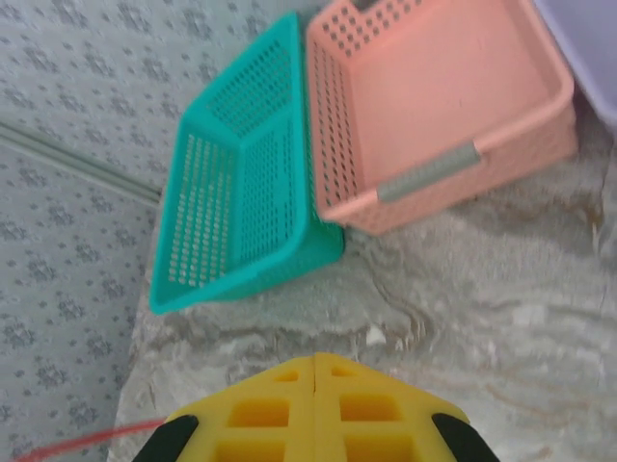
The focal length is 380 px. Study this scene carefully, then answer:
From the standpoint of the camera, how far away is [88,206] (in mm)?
780

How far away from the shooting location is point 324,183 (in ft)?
1.195

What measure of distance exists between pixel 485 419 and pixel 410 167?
0.236 m

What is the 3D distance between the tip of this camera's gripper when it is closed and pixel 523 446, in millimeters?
237

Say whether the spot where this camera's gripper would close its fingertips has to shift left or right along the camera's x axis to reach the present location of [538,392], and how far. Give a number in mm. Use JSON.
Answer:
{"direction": "right", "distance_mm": 155}

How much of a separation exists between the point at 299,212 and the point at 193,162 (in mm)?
321

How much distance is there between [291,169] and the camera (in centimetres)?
53.0

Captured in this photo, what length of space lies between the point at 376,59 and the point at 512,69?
0.188 m

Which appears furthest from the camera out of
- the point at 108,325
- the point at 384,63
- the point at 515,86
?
the point at 108,325

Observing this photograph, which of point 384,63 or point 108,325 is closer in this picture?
point 384,63

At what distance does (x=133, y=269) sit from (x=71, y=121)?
0.317m

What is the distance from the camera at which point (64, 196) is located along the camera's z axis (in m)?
0.748

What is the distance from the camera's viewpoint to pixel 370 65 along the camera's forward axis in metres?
0.490

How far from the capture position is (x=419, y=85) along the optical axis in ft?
1.379

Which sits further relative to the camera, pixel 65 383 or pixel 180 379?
pixel 65 383

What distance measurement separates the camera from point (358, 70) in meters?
0.503

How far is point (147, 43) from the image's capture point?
0.560 m

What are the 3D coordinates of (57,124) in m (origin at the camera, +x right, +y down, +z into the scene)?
(-0.477, -0.202, 0.704)

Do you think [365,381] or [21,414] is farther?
[21,414]

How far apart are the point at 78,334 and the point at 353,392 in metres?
0.771

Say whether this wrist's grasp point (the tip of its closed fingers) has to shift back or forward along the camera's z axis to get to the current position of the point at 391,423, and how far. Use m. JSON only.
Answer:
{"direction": "back", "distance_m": 0.031}

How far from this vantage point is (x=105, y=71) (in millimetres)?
602

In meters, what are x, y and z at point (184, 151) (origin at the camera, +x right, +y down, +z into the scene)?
(-0.192, -0.123, 0.576)

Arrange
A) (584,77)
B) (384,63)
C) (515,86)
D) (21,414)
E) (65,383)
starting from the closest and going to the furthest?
(584,77), (515,86), (384,63), (21,414), (65,383)

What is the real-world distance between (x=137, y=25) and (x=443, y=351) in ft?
1.897

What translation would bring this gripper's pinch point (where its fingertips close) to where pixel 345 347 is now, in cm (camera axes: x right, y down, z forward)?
(3.4, 8.0, 27.7)

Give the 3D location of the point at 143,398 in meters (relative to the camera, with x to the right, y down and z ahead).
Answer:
(-0.264, 0.266, 0.592)
